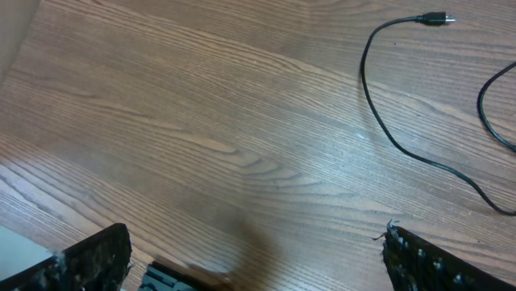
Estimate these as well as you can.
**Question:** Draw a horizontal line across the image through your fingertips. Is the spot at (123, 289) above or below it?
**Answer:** below

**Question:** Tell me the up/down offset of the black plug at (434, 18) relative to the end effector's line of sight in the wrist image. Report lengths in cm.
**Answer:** up by 7.2 cm

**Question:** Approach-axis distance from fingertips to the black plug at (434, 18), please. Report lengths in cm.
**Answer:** 34.9 cm

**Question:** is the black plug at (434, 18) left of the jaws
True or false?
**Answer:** false

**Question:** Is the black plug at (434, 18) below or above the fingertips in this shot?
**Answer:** above

